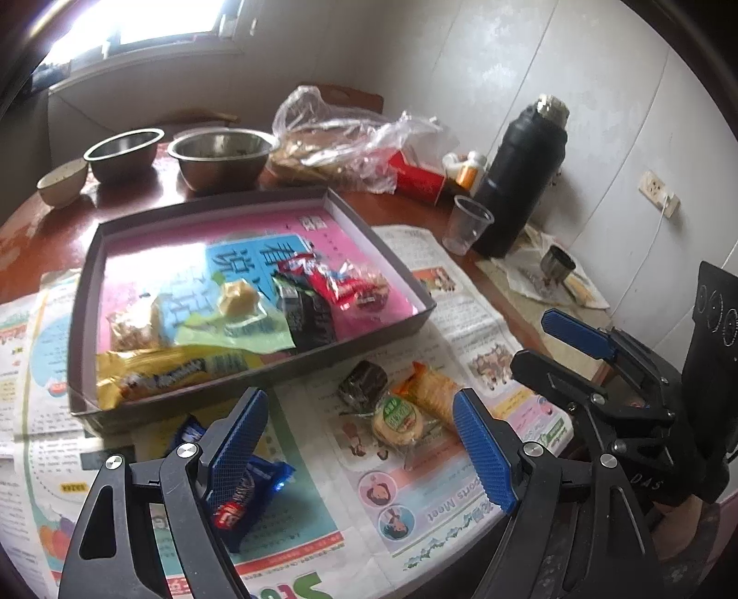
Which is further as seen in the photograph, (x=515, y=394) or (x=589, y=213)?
(x=589, y=213)

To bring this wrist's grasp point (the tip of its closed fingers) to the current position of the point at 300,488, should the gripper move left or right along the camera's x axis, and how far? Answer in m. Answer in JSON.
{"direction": "left", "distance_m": 0.041}

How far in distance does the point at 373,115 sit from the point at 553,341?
0.45 m

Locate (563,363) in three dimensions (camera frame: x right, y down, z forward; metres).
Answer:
(0.282, 0.067, 0.324)

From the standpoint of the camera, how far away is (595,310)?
0.48 m

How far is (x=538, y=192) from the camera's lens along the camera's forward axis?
35.3 cm

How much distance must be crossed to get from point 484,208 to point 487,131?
2.001 ft

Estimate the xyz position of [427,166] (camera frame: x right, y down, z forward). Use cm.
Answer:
(12.0, -28.0, 47.2)

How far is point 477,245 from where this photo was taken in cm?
43.6

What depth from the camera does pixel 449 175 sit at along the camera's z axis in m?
0.60

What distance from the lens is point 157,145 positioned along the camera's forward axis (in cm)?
34.1

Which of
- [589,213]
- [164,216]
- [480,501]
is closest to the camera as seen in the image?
[480,501]

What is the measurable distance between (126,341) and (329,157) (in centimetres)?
33.6

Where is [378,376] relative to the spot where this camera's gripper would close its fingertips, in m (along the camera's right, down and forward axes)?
(0.012, 0.010, 0.076)

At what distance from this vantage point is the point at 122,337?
0.14m

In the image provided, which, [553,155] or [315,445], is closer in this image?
[315,445]

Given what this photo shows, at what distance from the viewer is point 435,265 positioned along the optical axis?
371mm

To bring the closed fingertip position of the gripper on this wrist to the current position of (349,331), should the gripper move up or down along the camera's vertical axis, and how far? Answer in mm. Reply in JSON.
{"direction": "up", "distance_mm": 22}

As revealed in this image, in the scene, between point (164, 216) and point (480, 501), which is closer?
point (480, 501)

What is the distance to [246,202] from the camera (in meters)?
0.31

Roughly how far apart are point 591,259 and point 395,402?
30.25 inches

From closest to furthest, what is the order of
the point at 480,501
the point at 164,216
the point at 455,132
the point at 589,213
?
the point at 480,501
the point at 164,216
the point at 589,213
the point at 455,132

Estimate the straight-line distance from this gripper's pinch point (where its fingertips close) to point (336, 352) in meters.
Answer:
0.08

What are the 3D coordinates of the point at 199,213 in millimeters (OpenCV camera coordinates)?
(-190, -119, 277)

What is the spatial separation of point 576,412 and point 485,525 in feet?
0.46

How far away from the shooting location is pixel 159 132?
0.35 m
